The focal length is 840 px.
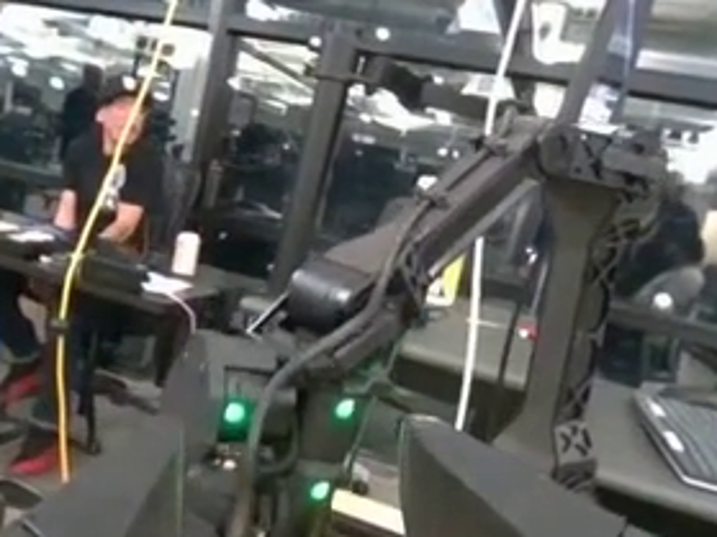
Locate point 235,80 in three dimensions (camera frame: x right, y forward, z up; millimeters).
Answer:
(-544, 3606, 811)

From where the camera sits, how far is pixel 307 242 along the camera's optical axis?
1.201 m

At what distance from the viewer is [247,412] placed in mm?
494

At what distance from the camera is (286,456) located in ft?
1.702

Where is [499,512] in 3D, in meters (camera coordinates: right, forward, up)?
(0.012, 0.078, -0.022)

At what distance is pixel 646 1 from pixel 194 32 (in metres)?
1.740

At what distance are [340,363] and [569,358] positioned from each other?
0.813 ft

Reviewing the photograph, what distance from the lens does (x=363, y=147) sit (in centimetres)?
340.5

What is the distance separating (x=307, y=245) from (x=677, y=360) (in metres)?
2.685

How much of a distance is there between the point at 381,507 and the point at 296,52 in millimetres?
2915

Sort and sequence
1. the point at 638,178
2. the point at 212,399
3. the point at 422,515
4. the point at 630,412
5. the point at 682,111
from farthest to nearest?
the point at 682,111, the point at 630,412, the point at 638,178, the point at 212,399, the point at 422,515

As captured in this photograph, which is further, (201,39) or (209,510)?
(201,39)

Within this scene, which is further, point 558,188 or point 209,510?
point 558,188

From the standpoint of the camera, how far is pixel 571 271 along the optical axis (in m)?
0.688

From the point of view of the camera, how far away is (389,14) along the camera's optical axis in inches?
139.06

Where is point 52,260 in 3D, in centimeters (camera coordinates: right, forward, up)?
(-79.4, 206.2, 2.2)

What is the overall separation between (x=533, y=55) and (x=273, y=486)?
3192mm

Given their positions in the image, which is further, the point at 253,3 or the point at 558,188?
the point at 253,3

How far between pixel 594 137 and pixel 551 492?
1.911 ft

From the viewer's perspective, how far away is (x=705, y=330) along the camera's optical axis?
3.500 m

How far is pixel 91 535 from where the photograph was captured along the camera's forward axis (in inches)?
2.63

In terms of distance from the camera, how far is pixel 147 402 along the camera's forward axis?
3237 mm

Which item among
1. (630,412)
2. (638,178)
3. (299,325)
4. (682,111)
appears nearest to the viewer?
(299,325)
